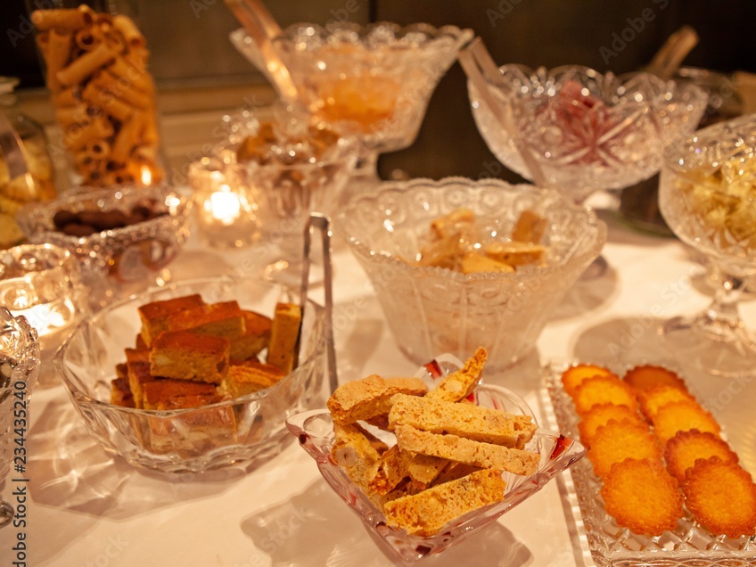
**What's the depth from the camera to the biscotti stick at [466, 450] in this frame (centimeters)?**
About 36 centimeters.

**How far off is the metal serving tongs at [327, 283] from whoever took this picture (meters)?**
About 0.48 meters.

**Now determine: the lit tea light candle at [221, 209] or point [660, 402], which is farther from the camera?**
The lit tea light candle at [221, 209].

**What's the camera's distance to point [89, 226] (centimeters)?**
About 57 centimeters.

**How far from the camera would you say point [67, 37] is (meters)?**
About 0.65 meters.

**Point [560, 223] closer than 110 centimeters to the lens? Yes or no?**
Yes.

